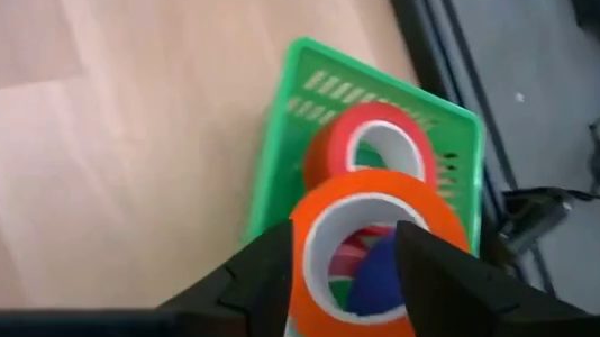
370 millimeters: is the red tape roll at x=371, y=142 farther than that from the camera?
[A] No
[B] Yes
[A]
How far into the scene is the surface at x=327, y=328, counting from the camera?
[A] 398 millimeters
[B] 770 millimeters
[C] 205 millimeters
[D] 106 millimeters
[D]
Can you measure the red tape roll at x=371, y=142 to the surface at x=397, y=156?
14 millimeters
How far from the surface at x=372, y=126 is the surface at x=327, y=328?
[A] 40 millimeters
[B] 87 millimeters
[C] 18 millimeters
[B]
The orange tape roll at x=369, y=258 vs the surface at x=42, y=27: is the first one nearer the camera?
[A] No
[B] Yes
[B]
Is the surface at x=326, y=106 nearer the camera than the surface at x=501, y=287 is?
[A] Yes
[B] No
[B]
